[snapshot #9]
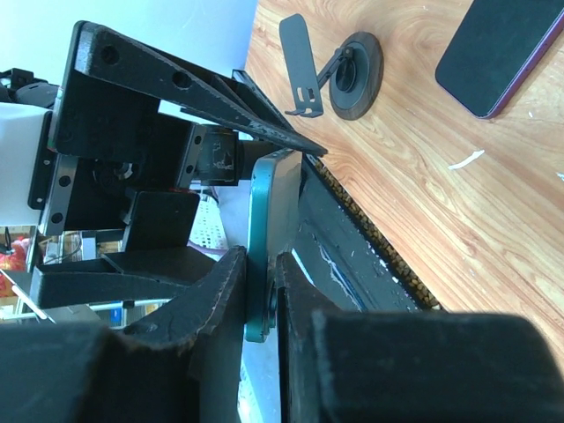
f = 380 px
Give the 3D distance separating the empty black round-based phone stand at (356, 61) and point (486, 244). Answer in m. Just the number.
0.233

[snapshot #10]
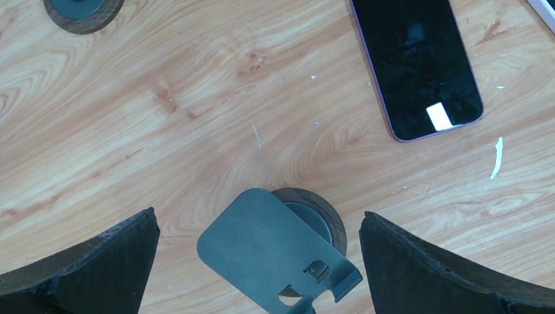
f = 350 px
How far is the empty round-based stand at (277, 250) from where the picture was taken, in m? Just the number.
0.238

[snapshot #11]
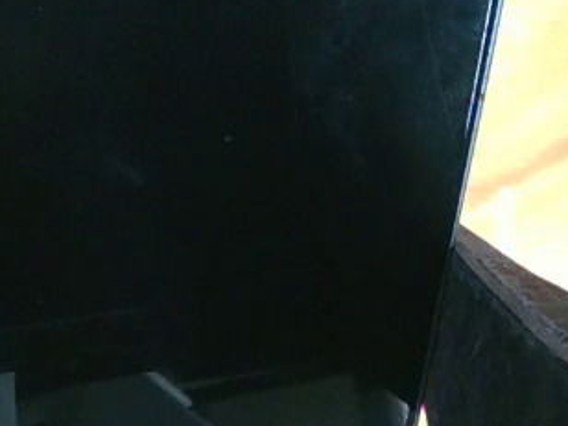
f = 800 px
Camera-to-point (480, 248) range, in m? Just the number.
0.125

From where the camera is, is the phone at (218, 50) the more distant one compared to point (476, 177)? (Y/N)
N

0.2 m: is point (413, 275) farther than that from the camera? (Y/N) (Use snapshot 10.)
N

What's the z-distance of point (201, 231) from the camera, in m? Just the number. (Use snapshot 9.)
0.880

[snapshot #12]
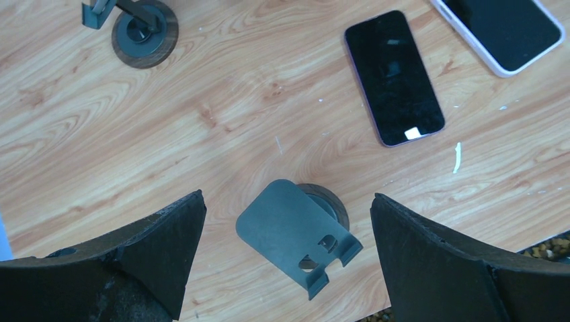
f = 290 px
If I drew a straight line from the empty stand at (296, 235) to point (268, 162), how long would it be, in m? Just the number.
0.109

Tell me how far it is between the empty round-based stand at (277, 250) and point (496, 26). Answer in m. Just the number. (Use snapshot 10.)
0.247

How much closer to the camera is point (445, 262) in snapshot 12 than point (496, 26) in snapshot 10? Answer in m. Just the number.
0.211

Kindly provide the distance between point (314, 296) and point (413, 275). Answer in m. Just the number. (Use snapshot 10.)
0.162

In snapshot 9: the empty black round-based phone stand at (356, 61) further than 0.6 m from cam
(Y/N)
N

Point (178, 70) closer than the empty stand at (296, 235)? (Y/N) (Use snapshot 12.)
N

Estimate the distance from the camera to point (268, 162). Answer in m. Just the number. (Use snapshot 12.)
0.341

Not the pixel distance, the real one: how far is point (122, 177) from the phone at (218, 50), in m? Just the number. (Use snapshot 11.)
0.021

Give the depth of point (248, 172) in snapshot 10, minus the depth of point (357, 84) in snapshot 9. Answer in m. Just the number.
-0.087

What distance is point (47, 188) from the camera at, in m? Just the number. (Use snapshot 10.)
0.351

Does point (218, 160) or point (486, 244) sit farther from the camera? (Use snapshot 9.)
point (218, 160)

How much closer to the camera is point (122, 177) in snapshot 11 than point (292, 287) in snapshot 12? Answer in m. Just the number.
0.220

